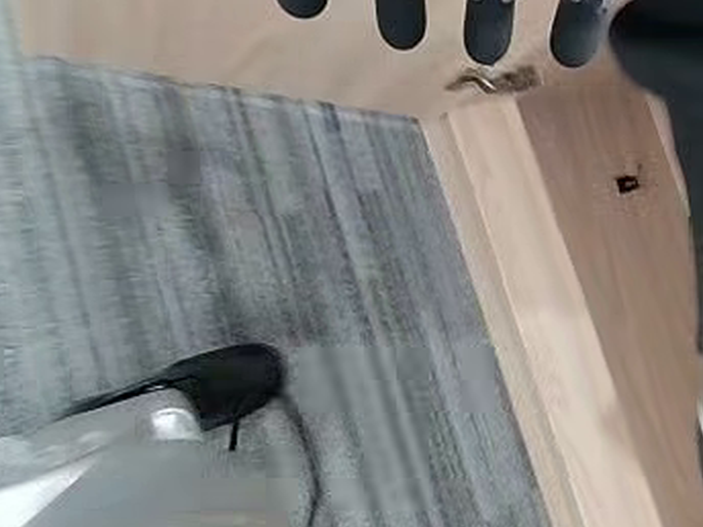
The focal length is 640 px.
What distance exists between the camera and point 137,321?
0.630 meters

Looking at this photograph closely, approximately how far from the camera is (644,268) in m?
0.790

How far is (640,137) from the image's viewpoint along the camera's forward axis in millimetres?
823

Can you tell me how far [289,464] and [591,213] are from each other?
1.493ft

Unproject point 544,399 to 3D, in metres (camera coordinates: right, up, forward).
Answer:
(0.216, -0.151, 0.707)

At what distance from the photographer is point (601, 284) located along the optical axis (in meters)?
0.760

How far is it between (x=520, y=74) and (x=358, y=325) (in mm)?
320

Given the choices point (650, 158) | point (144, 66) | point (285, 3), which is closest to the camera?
point (285, 3)

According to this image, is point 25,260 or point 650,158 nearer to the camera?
point 25,260

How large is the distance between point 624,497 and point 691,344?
0.221m

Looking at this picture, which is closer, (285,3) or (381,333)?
(285,3)

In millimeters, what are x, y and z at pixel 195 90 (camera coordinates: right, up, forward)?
(-158, 179, 681)

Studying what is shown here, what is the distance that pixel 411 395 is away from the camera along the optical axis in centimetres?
72.7

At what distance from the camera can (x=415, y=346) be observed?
2.417 feet

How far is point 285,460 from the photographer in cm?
66.2

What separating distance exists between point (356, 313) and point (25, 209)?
0.324 meters

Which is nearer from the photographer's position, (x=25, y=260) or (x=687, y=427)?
(x=25, y=260)

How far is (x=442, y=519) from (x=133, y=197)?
18.29 inches

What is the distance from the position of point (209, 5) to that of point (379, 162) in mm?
299

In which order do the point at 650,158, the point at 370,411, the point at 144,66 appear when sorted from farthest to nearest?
the point at 650,158, the point at 370,411, the point at 144,66

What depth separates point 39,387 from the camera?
0.595m

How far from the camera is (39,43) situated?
565 millimetres

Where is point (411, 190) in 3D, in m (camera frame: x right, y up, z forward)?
(0.073, 0.089, 0.769)
